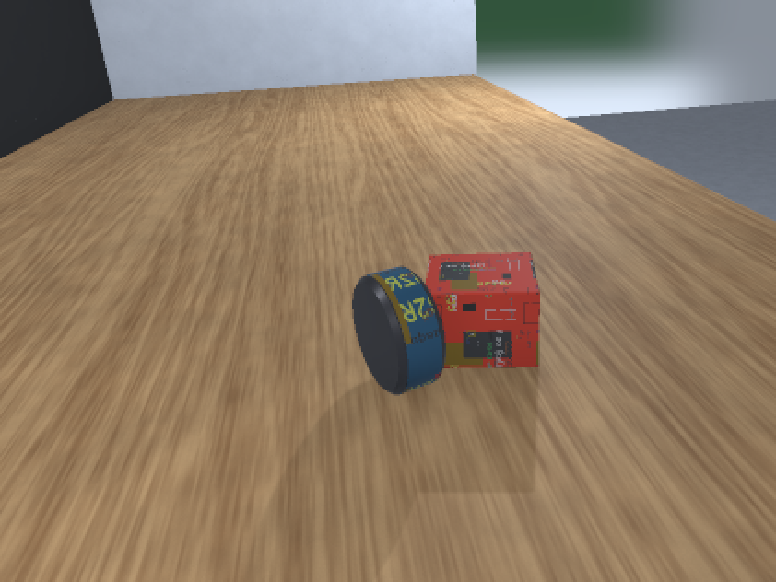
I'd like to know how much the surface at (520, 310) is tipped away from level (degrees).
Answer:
About 90 deg
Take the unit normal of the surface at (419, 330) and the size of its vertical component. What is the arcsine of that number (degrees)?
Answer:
About 25 deg
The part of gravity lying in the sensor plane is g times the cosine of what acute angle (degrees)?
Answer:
About 25 deg
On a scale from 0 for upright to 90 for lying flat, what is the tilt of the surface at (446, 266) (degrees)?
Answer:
About 90 deg
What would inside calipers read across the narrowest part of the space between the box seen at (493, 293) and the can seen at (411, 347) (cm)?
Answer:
About 0.7 centimetres
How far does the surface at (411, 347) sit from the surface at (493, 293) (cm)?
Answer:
About 7.8 centimetres
